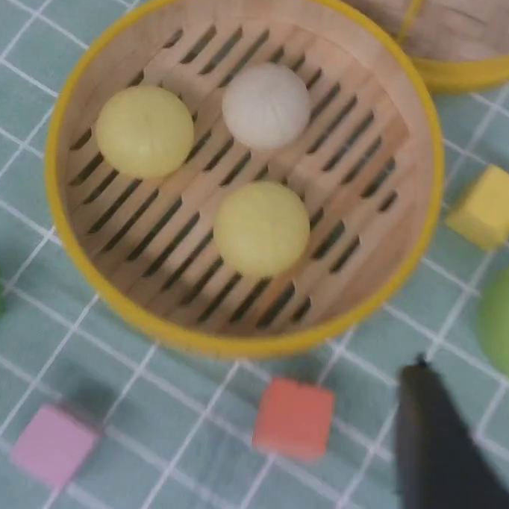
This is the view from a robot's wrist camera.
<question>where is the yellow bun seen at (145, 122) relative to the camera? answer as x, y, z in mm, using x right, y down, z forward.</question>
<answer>-45, -75, 388</answer>
